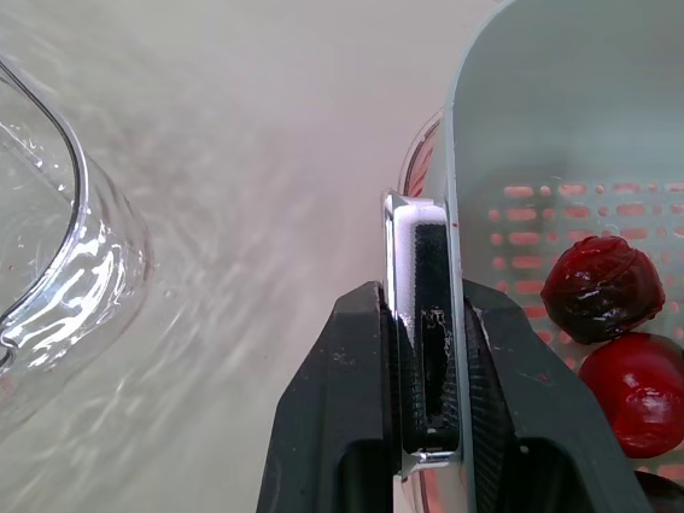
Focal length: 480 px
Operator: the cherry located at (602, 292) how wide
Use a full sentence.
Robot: The estimated width of the cherry located at (602, 292) is 31 millimeters.
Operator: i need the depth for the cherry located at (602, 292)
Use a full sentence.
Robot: The picture puts the cherry located at (602, 292) at a depth of 130 millimeters.
